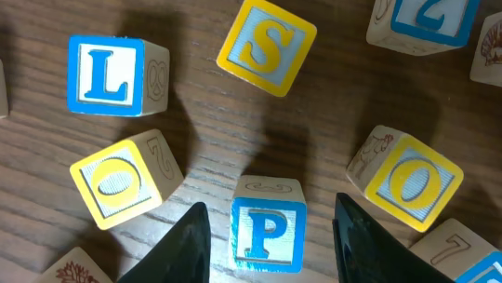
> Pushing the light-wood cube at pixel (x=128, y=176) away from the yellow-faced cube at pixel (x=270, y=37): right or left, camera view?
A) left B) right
A) left
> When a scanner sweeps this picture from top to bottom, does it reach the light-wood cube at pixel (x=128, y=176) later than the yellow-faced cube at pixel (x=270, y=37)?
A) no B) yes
B) yes
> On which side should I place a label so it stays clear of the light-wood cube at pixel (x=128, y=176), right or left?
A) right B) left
A) right
